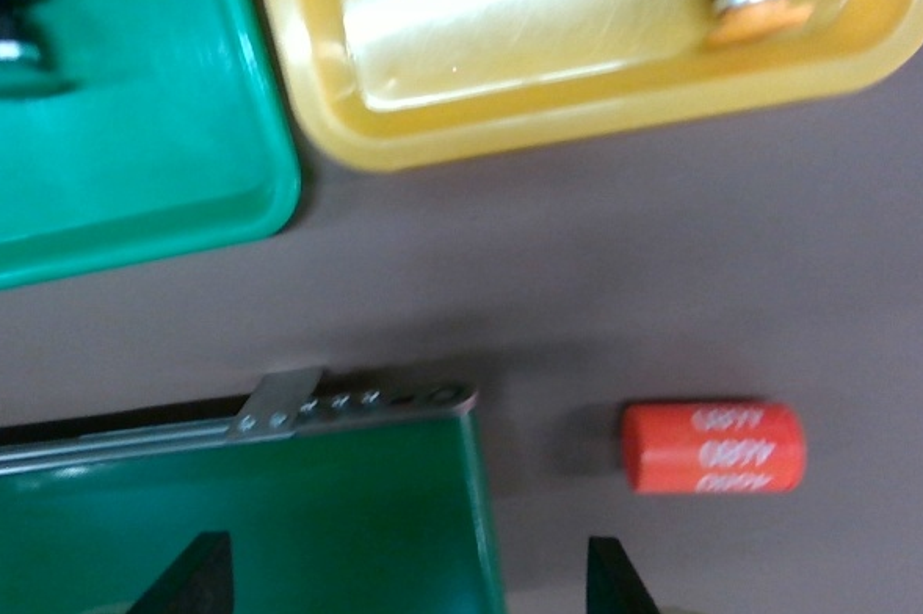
State the lateral offset of the orange cylinder with respect to the gripper tips.
Right by 13.8 centimetres
Based on this wrist cam shot, is the green tray at pixel [160, 157] left of where the TCP is now? (yes/no)
Yes
Along the gripper's pointing direction, how far is the fingertip plane from the green tray at pixel [160, 157]?
Approximately 14.6 centimetres
How big is the gap between the gripper tips and the yellow tray at pixel [422, 58]?
Approximately 21.5 centimetres
